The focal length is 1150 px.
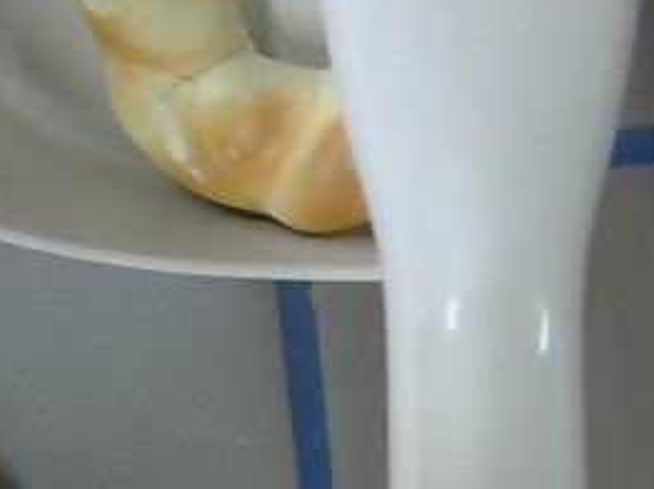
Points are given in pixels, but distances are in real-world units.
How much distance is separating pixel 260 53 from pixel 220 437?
11.0cm

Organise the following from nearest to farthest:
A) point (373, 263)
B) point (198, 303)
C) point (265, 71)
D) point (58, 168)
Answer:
point (373, 263), point (265, 71), point (58, 168), point (198, 303)

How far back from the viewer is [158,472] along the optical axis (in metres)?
0.323

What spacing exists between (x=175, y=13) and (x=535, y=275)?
14.8 cm

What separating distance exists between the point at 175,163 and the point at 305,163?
0.033 meters

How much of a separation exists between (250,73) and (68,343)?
99mm

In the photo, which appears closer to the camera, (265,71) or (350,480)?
(265,71)

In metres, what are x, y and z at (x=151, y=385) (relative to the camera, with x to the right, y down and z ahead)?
(-0.048, 0.039, 0.317)

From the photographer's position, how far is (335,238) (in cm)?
25.7

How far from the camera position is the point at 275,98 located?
0.845ft

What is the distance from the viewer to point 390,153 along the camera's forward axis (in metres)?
0.138

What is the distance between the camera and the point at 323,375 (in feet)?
1.025

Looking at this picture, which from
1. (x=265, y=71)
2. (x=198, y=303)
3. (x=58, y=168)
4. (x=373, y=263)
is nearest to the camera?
(x=373, y=263)

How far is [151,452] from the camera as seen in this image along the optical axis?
32.1cm

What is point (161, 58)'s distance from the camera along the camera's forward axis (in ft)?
0.857

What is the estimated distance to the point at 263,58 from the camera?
0.268 metres

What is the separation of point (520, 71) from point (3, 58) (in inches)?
7.71

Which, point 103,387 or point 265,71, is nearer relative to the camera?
point 265,71

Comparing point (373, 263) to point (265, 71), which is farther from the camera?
point (265, 71)

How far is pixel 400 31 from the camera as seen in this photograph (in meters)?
0.136

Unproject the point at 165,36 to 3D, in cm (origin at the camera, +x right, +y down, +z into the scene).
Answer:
(-3.5, -4.5, 26.0)

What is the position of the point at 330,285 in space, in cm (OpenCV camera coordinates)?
(0.1, 1.1, 30.6)

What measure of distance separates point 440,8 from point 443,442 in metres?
0.050
